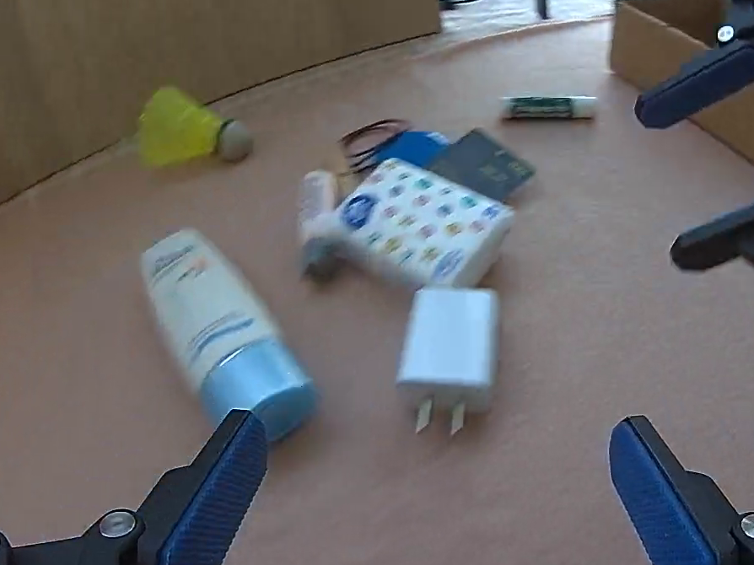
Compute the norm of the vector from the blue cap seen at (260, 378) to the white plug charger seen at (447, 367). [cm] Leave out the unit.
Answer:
7.2
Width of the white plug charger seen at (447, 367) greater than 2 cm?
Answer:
Yep.
